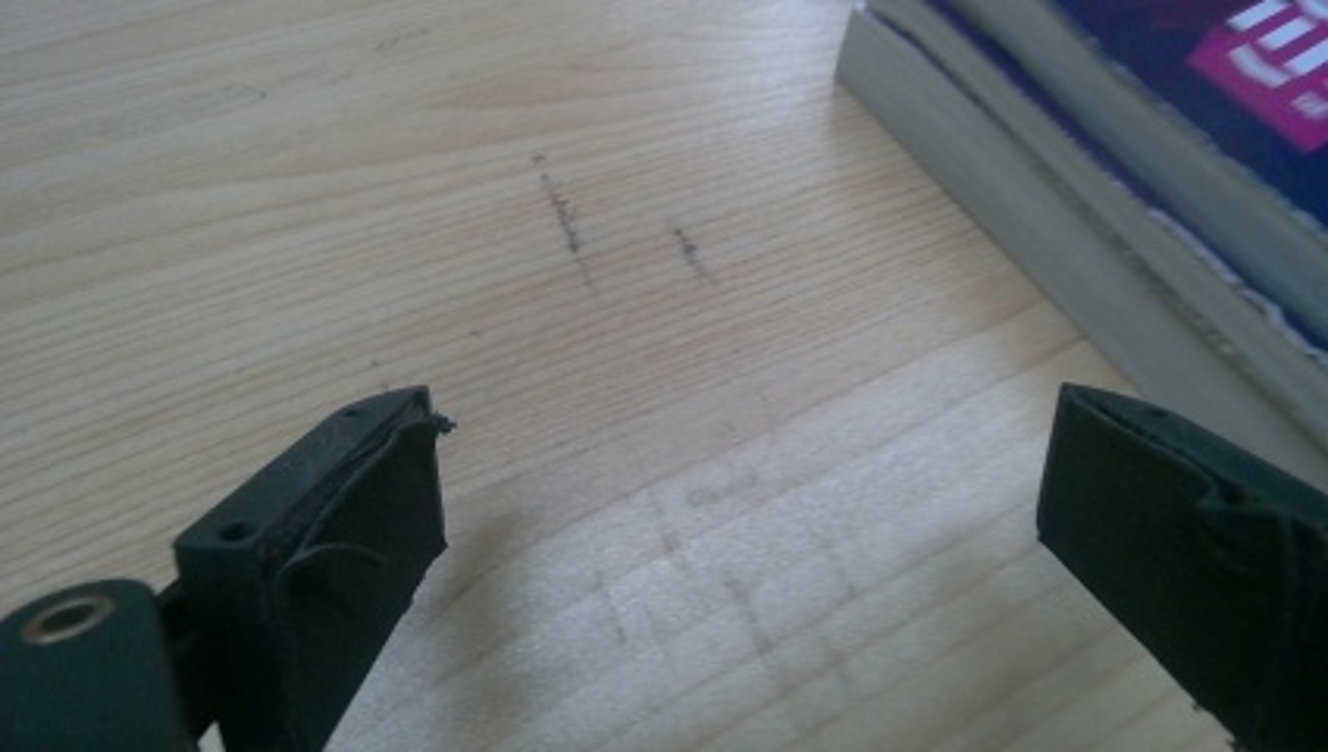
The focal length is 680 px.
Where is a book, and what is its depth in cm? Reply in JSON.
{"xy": [1119, 258], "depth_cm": 11.4}
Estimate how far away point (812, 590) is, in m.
0.107
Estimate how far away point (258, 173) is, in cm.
15.2
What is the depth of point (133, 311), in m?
0.135
